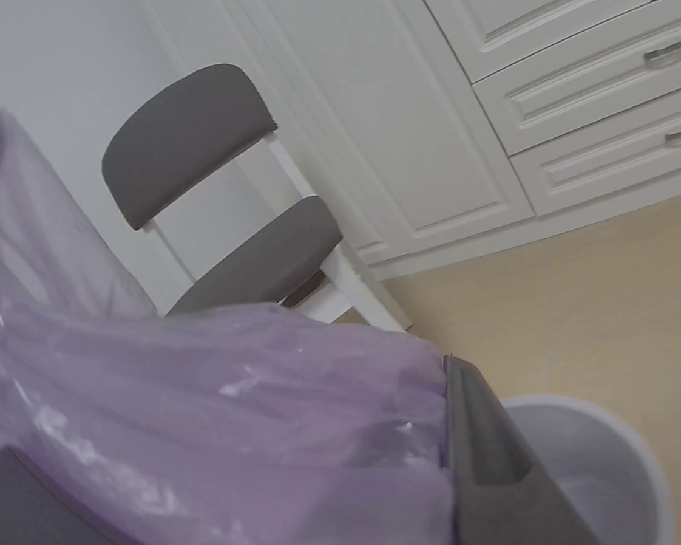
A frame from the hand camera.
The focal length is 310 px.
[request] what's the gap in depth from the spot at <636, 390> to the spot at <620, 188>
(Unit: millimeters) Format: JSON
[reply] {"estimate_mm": 166}
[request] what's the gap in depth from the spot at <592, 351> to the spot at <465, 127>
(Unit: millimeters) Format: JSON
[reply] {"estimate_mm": 164}
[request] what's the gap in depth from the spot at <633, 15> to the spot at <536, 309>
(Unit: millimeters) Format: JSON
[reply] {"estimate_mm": 322}
